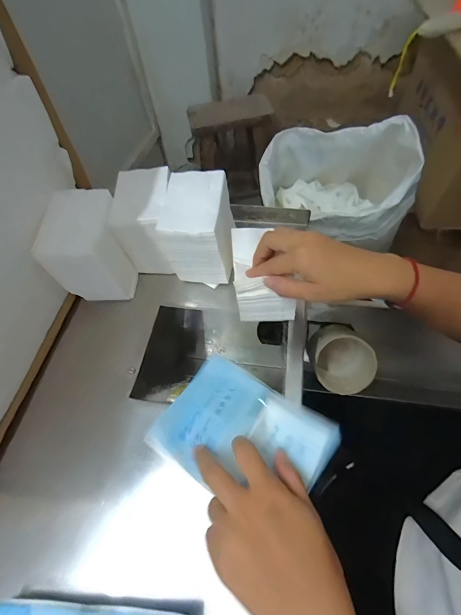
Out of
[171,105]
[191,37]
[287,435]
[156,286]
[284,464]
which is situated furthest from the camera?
[171,105]

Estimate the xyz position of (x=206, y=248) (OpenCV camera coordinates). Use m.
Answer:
(-0.028, -0.068, 0.348)

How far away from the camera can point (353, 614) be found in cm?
18.4

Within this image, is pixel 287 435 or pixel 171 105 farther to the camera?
pixel 171 105

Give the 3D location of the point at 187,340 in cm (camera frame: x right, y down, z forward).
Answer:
(-8.0, 6.1, 54.8)

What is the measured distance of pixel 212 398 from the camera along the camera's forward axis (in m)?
0.334

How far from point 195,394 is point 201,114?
3.757ft

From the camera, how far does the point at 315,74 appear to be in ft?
4.112

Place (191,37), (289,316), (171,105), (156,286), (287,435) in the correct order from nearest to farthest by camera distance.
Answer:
(287,435) → (289,316) → (156,286) → (191,37) → (171,105)

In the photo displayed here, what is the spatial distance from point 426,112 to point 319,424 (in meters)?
0.960

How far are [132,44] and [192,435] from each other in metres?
1.517

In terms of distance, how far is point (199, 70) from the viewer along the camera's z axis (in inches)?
48.95

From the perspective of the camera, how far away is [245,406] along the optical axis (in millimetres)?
323

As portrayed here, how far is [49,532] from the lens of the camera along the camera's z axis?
29.8 cm

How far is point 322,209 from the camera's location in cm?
84.8

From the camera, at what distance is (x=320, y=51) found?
1176mm

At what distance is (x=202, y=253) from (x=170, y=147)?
1.456 m

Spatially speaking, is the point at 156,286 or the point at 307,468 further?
the point at 156,286

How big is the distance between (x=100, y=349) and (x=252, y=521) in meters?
0.276

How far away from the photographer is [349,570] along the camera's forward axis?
494mm

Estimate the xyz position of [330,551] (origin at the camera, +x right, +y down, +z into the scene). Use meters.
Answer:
(0.070, 0.171, 0.208)

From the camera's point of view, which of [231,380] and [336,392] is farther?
[336,392]

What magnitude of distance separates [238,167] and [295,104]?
40.1 centimetres
